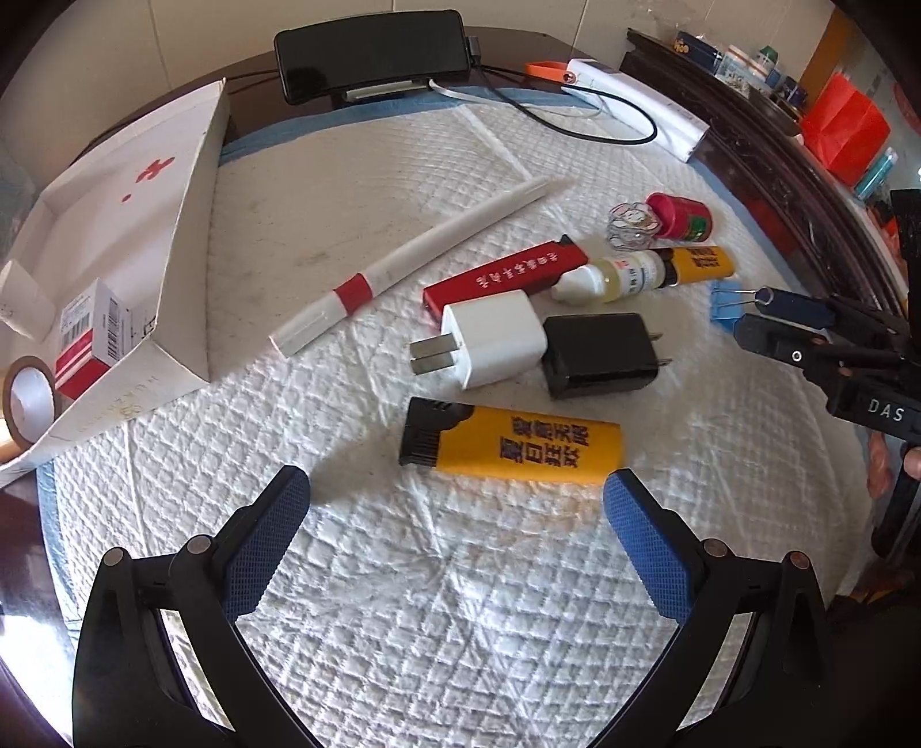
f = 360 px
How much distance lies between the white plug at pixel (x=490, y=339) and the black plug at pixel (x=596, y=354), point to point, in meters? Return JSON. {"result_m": 0.040}
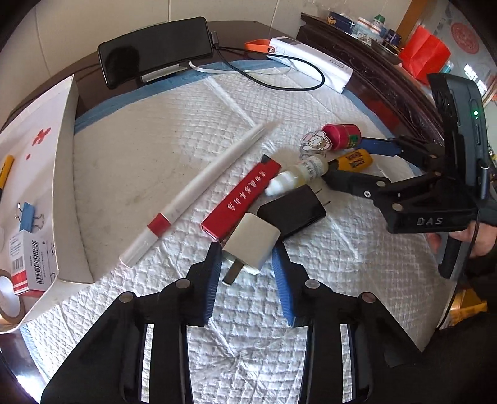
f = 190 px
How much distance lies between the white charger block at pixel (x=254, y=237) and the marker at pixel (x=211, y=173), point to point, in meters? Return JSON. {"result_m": 0.062}
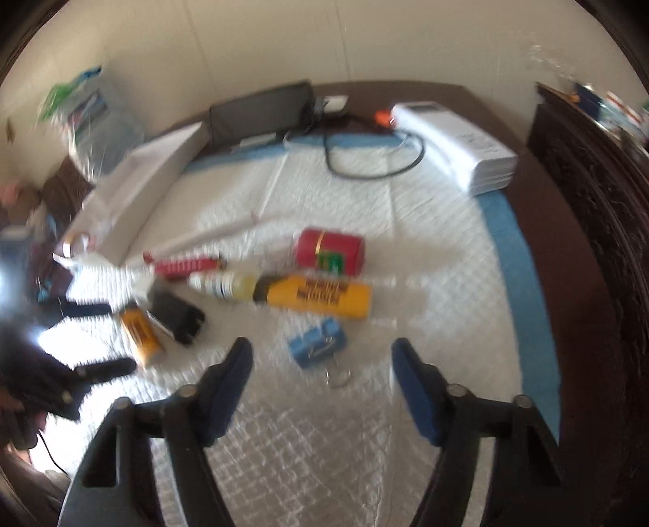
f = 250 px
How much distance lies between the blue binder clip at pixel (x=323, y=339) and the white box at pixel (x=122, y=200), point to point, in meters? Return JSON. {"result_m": 0.455}
